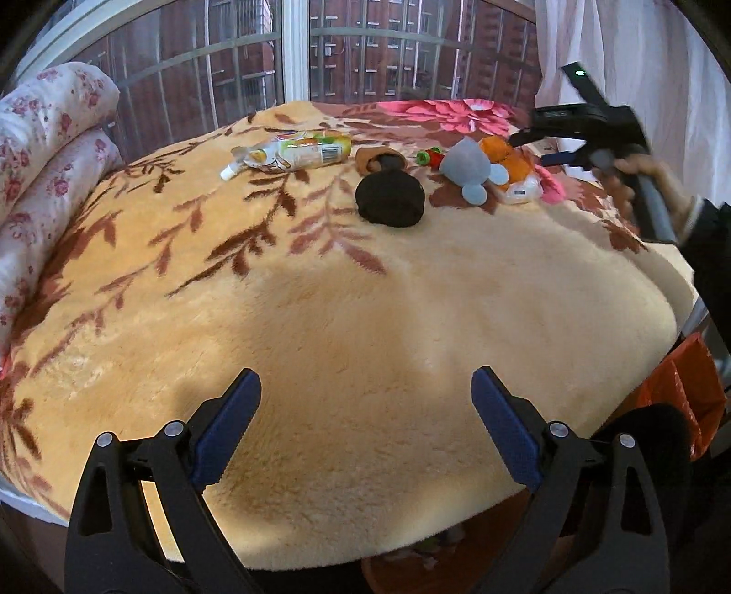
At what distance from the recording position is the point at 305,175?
30.9 cm

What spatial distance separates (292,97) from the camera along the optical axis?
0.494 meters

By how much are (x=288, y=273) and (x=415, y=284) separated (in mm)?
90

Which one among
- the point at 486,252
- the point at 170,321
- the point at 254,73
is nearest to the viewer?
the point at 170,321

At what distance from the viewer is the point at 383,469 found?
0.106m

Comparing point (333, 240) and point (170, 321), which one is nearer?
point (170, 321)

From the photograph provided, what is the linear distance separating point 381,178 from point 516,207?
0.189 m

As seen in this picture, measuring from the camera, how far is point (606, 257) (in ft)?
0.733

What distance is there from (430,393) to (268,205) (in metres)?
0.234

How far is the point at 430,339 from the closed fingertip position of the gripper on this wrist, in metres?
0.044

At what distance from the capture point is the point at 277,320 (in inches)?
6.40

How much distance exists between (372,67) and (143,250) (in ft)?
2.359

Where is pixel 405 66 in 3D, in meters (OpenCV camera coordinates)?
(0.105, -0.644, 0.587)

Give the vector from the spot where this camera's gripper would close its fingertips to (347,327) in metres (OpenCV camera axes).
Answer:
(-0.011, -0.018, 0.029)

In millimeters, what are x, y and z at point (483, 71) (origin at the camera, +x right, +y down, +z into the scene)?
(363, -713, 615)

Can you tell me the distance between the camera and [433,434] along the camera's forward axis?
4.63 inches

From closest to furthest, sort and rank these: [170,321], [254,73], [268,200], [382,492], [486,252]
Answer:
[382,492] < [170,321] < [486,252] < [268,200] < [254,73]

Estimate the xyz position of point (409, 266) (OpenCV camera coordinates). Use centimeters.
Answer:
(3.0, -2.3, 20.3)

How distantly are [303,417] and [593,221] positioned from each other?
0.428m

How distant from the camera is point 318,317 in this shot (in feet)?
0.541

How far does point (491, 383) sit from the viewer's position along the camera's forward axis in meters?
0.094

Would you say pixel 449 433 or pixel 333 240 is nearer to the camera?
pixel 449 433

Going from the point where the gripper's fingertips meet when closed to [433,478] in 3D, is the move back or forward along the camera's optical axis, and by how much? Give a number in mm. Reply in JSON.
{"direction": "back", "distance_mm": 27}

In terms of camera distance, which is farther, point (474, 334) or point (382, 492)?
point (474, 334)

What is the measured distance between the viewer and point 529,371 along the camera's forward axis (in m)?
0.140

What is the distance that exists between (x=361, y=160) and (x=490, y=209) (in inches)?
6.44

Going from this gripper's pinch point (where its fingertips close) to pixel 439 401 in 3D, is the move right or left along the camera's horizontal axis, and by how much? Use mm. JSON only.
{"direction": "right", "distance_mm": 35}
